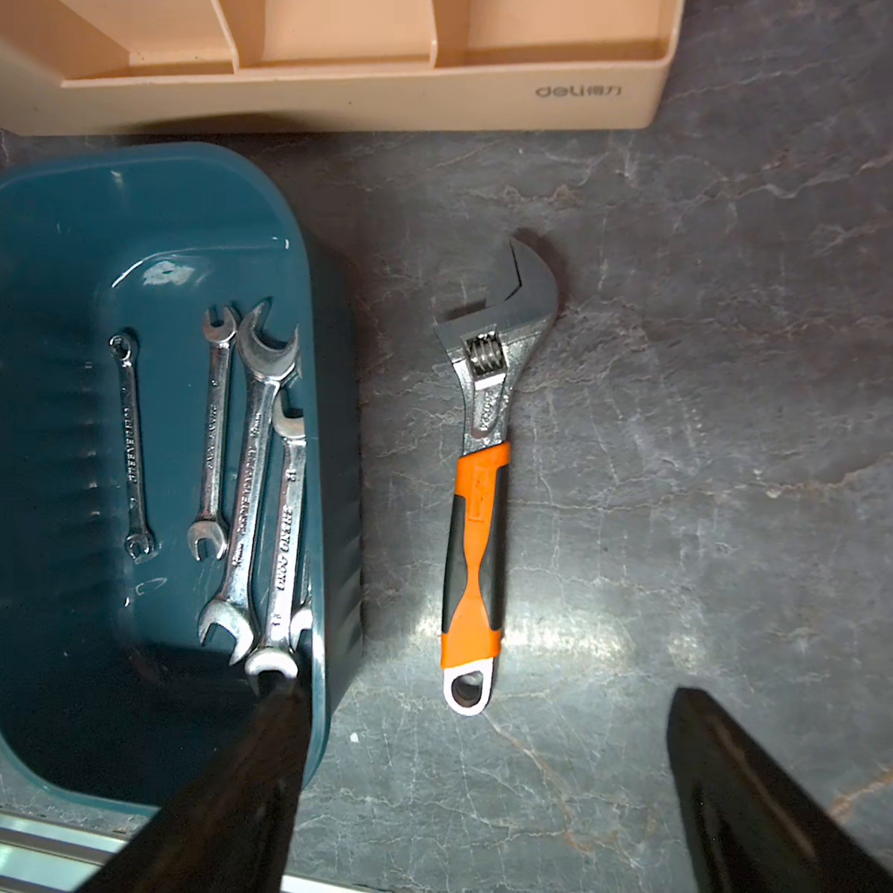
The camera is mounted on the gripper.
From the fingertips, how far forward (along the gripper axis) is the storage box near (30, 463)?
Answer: 0.144 m
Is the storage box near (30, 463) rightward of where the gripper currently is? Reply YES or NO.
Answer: NO
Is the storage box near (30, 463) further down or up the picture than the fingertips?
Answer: up
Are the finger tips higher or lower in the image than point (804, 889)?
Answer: higher
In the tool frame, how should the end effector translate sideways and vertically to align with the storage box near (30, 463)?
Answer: 0.216 m left; 0.028 m down
